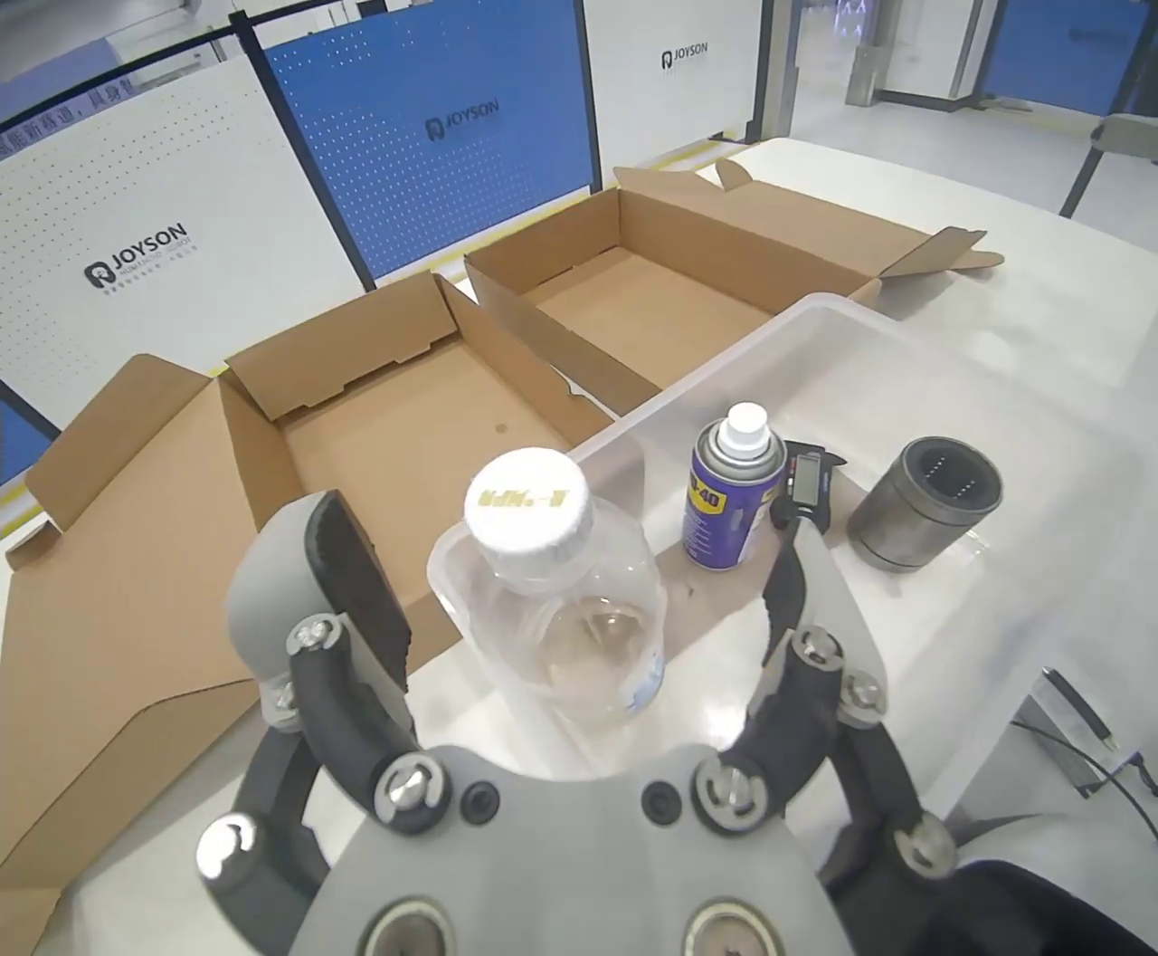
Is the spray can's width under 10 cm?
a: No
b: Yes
b

